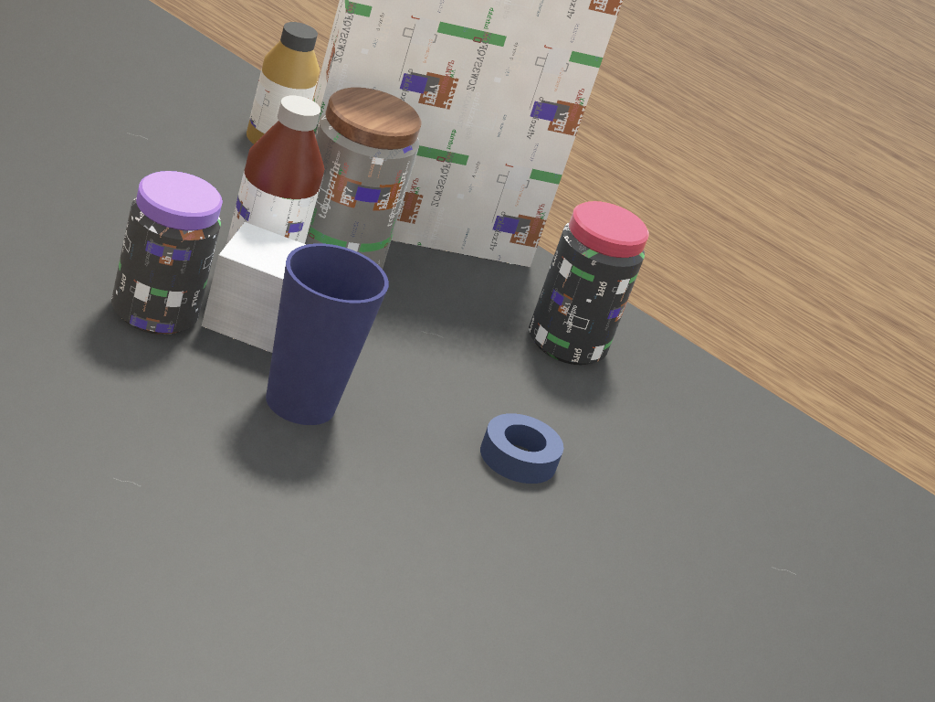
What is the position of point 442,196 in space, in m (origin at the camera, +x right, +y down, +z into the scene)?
(-0.021, -0.129, 1.572)

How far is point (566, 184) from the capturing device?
359.8 centimetres

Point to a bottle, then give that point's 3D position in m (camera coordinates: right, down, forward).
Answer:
(284,76), at (-0.158, -0.236, 1.624)

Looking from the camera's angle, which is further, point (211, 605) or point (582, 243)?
point (582, 243)

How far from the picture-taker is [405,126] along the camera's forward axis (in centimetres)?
145.0

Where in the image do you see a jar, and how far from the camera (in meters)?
[167, 252], 1.340 meters

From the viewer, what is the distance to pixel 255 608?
1172mm

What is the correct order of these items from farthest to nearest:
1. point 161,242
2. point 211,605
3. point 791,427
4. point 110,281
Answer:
point 791,427, point 110,281, point 161,242, point 211,605

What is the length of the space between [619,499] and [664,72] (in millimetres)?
2917

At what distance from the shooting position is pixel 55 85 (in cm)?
165.4

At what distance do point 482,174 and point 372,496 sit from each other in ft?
1.218

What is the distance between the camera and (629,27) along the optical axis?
4.344 metres

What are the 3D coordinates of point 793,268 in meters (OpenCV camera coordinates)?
(0.618, -0.156, 3.572)

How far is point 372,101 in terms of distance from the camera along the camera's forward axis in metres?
1.469

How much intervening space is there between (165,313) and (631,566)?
1.250ft

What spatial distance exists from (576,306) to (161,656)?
0.497 m

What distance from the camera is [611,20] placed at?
149.6cm

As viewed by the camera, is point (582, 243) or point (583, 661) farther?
point (582, 243)

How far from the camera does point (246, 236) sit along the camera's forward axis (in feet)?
4.615
